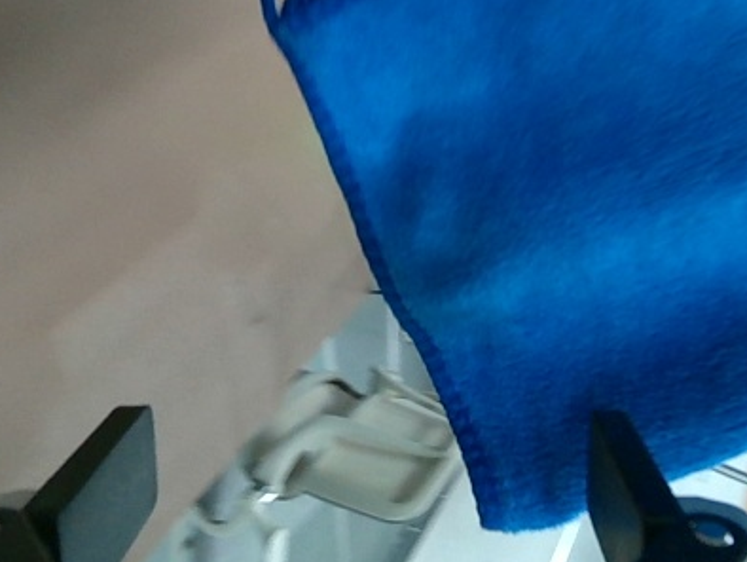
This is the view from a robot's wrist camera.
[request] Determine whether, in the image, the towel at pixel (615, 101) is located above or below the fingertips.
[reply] Above.
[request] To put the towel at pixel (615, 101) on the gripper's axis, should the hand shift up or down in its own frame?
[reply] Up.
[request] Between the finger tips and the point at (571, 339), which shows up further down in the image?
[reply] The finger tips.
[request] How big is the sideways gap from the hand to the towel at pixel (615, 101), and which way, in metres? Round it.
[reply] Right 0.06 m.
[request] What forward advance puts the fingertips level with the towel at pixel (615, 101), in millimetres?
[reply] 14 mm.
